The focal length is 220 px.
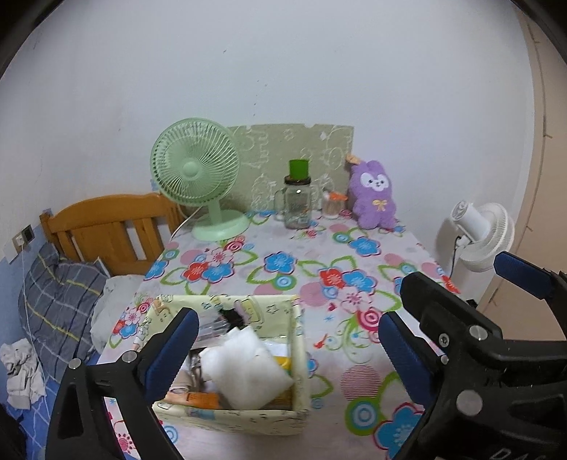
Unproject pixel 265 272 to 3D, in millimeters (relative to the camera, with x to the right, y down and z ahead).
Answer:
(-39, 89, 464)

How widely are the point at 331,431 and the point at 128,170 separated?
0.906 m

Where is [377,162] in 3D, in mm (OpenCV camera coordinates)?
(303, -223, 658)

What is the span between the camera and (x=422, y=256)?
0.488m

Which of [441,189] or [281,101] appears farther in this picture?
[441,189]

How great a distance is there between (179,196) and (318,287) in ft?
1.253

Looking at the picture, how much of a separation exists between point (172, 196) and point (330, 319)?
1.471 ft

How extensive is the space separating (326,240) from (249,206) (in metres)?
0.304

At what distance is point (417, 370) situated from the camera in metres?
0.063

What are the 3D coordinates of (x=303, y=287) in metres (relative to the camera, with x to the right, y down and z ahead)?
(0.038, 0.110, 0.419)

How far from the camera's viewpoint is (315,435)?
177 millimetres

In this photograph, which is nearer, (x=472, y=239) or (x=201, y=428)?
(x=201, y=428)

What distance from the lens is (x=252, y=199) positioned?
2.414 ft

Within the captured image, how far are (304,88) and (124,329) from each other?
75.0cm

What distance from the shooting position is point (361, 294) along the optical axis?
392 mm

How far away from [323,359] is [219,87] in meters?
0.724

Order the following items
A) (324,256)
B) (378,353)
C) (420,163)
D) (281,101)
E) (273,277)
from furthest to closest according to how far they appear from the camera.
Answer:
1. (420,163)
2. (281,101)
3. (324,256)
4. (273,277)
5. (378,353)

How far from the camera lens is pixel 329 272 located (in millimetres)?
454

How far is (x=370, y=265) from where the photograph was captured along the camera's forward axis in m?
0.468

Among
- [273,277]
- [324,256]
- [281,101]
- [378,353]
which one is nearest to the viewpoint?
[378,353]

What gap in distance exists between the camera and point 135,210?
0.689 meters

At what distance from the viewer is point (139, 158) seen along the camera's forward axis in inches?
25.05

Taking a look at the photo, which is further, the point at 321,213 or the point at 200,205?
the point at 321,213
